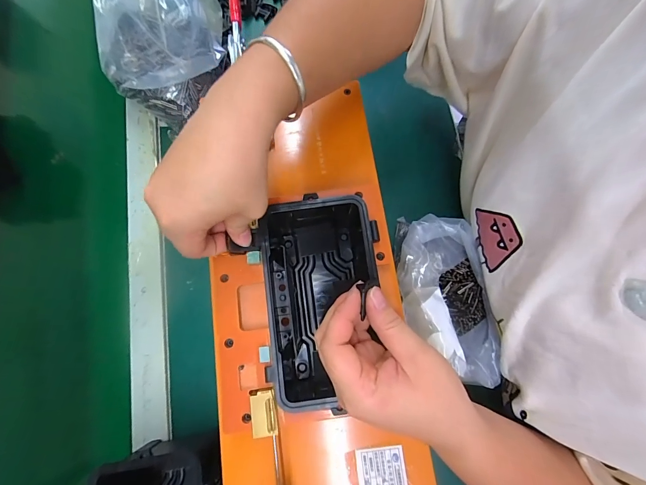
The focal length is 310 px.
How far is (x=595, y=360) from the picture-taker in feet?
0.687

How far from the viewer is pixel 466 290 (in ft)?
1.070

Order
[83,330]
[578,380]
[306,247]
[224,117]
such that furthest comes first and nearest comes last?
1. [83,330]
2. [306,247]
3. [578,380]
4. [224,117]

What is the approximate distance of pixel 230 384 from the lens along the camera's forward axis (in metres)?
0.259

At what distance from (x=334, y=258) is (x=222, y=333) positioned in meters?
0.142

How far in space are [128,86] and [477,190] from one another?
1.330 feet

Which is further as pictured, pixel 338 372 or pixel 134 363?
pixel 134 363

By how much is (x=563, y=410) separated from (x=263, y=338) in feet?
0.774

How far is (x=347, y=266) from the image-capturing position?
350mm

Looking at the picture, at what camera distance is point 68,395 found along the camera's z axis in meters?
0.689

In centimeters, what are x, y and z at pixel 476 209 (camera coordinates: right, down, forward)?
(14.8, -3.1, 30.2)

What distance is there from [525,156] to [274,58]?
0.201 metres

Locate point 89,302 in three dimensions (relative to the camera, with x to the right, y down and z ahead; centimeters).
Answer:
(-57.1, 14.6, 76.9)

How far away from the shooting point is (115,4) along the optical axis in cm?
31.9

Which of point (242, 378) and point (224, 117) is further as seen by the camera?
point (242, 378)

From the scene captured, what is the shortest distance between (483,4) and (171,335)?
1.407 feet

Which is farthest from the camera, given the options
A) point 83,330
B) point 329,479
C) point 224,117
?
point 83,330

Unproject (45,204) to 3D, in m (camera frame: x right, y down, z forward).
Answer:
(-0.429, -0.058, 0.484)

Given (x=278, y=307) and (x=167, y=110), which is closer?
(x=278, y=307)

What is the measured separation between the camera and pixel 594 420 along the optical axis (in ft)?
0.703

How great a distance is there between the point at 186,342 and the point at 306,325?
153 mm

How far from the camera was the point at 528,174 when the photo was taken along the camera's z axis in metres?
0.245

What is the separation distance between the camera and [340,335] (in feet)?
0.663
